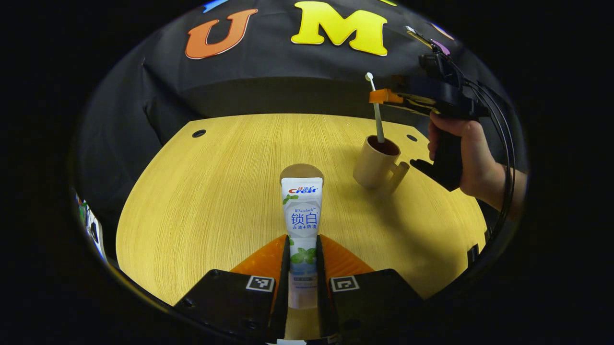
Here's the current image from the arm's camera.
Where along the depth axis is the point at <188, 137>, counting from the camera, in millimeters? 385 millimeters.
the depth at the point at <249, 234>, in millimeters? 210 millimeters.
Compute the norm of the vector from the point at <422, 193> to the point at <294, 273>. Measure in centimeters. 35.3 centimeters.
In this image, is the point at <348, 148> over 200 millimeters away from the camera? Yes.
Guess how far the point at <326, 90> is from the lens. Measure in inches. 18.3 inches.
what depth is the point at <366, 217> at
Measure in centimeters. 24.8 centimeters.
